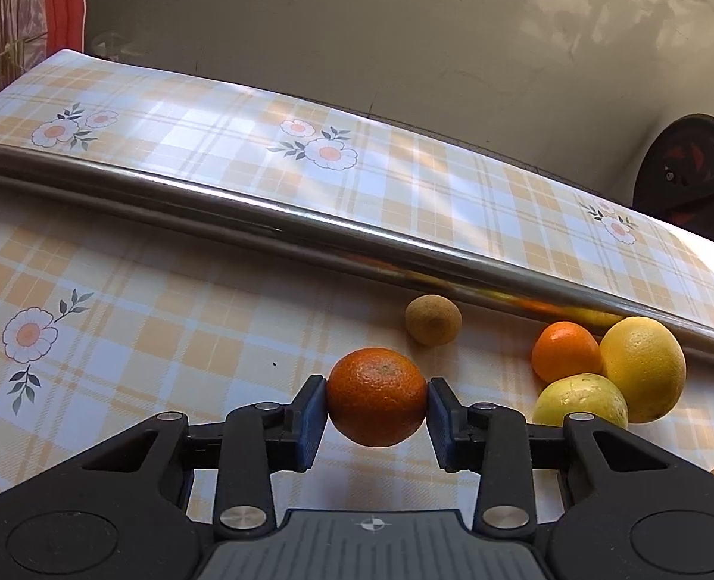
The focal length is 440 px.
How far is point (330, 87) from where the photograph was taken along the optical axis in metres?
1.276

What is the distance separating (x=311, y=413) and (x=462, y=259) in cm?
14.4

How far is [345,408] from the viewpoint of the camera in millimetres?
133

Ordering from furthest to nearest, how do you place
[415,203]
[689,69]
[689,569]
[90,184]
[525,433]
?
[689,69]
[415,203]
[90,184]
[525,433]
[689,569]

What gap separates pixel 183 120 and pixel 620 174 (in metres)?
1.532

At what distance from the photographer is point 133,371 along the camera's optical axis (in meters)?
0.178

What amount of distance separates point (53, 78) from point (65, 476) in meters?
0.411

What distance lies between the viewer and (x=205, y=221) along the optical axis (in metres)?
0.222

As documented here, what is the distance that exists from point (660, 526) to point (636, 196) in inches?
57.56

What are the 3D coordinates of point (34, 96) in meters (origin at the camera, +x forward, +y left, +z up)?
(0.288, 0.286, 0.168)

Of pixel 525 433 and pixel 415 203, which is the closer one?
pixel 525 433

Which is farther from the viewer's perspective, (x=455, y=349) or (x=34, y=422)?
(x=455, y=349)

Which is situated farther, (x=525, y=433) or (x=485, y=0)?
(x=485, y=0)

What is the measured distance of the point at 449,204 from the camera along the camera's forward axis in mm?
312

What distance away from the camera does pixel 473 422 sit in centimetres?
10.6

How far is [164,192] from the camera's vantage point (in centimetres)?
21.6

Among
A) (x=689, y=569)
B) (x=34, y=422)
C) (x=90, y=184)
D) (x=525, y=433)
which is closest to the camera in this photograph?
(x=689, y=569)

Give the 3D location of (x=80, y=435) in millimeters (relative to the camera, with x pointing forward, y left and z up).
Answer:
(153, 116, -61)

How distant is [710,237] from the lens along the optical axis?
878mm

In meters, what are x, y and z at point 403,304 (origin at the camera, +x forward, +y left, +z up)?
(0.239, -0.025, -0.008)

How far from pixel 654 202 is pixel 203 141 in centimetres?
129.4

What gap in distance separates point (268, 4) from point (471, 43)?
1.986ft

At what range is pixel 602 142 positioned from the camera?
128.3cm
